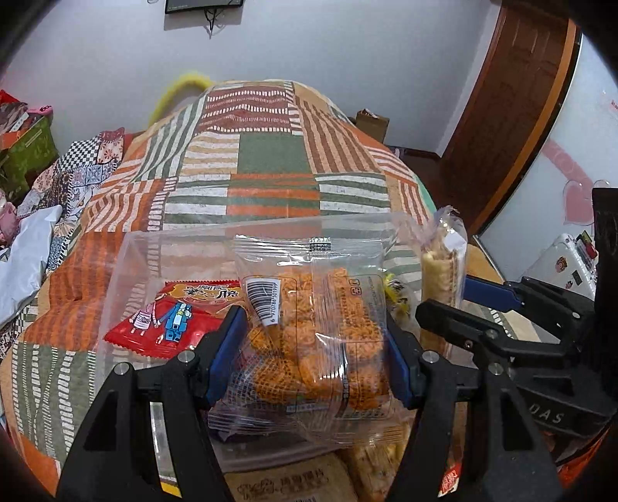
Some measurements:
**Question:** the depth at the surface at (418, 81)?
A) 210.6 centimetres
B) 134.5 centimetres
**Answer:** B

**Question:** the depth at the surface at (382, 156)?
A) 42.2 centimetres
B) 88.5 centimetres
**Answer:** A

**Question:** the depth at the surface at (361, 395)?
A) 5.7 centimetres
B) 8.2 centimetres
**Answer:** B

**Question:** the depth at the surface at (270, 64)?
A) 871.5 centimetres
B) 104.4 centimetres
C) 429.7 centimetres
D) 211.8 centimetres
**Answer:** B

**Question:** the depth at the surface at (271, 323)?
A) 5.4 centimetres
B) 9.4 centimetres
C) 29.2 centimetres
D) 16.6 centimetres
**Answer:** B

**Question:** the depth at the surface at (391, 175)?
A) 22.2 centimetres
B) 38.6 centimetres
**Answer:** B

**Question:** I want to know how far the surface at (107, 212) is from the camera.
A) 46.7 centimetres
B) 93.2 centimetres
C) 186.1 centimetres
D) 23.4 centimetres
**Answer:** D

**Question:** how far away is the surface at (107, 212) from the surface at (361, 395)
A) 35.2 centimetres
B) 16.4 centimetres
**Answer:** A

